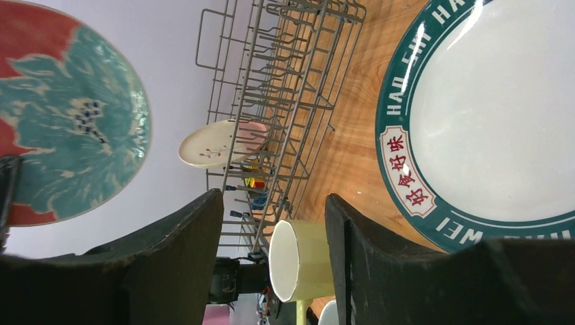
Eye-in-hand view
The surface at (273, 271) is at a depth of 0.33 m.
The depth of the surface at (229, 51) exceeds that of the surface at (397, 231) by 0.53 m.
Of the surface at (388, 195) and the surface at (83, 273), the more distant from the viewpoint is the surface at (388, 195).
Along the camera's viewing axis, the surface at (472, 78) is 0.21 m out.
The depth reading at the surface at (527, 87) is 0.18 m.
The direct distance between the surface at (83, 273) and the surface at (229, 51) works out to 0.87 m.
